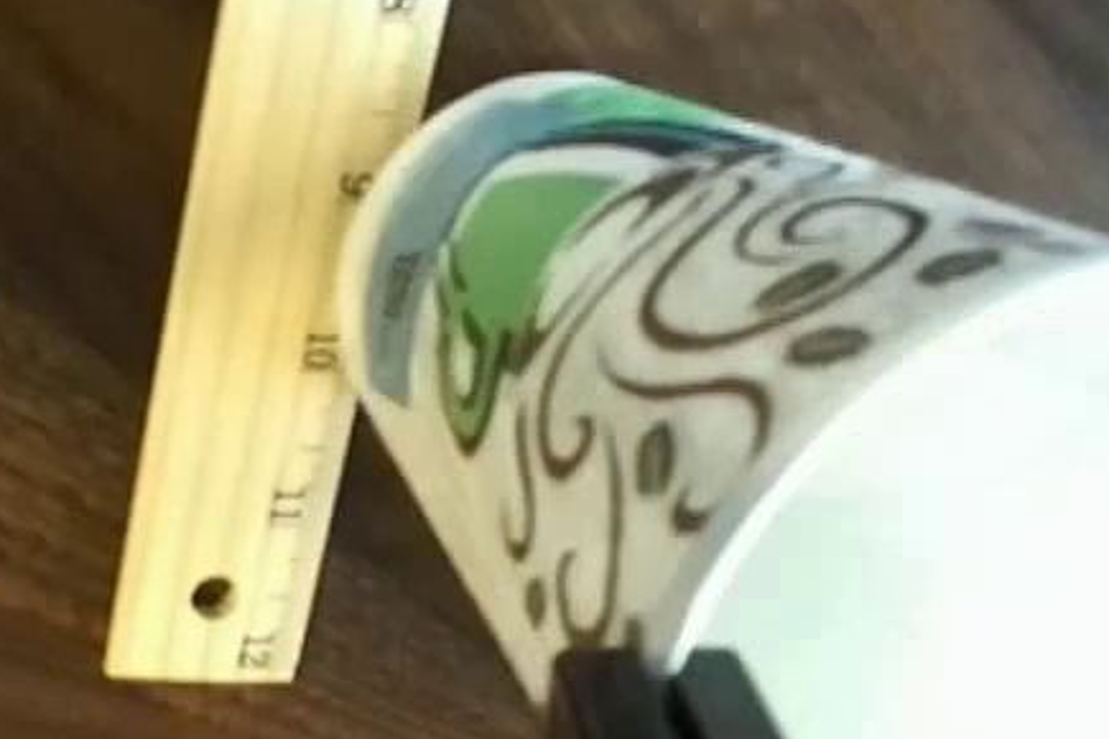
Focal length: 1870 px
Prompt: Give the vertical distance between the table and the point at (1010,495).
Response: about 11.5 cm

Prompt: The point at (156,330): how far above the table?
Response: about 0.0 cm

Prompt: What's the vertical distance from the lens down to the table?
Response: about 25.0 cm

